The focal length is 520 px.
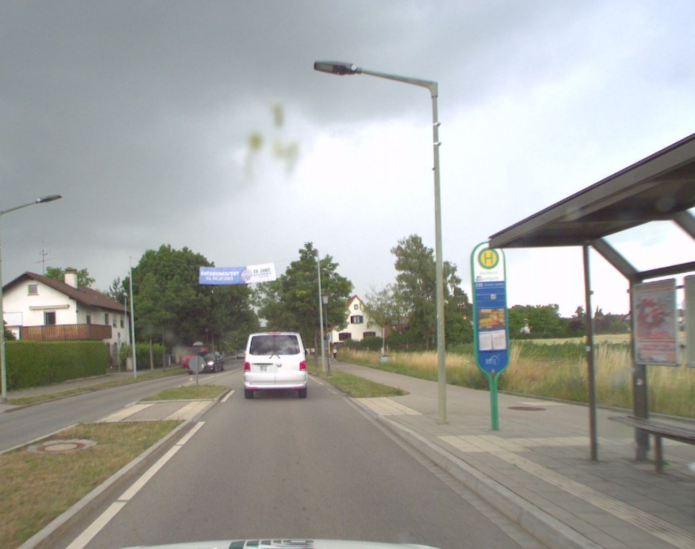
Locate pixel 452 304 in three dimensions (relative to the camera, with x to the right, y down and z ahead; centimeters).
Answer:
(1493, 486, 8121)

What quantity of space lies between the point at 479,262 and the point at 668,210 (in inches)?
137

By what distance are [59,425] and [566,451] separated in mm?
9791

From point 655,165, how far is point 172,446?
6.72 m

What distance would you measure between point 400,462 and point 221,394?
394 inches

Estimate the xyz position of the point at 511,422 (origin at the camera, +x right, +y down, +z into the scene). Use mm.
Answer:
(2734, 2538, 9216)

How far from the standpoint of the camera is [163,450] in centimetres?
714

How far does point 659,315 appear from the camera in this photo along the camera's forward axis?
19.7ft

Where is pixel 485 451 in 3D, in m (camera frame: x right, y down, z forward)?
(1.66, 2.19, 6.56)

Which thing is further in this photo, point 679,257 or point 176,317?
point 176,317

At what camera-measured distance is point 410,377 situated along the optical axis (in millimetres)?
25523

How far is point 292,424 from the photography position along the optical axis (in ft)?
32.2

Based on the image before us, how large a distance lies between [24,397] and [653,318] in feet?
62.0

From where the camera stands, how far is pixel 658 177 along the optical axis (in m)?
3.98

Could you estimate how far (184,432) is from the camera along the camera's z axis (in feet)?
28.9

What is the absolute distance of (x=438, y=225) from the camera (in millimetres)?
9683

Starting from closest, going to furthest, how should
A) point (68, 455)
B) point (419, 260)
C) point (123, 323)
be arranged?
point (68, 455), point (123, 323), point (419, 260)

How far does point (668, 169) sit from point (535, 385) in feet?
42.6

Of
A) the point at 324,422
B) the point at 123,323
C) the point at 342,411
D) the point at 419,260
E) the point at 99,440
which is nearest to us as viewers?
the point at 99,440

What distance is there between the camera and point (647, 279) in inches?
253

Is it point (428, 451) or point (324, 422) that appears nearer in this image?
point (428, 451)

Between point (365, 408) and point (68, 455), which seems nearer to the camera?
point (68, 455)

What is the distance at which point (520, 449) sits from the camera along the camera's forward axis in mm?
6861
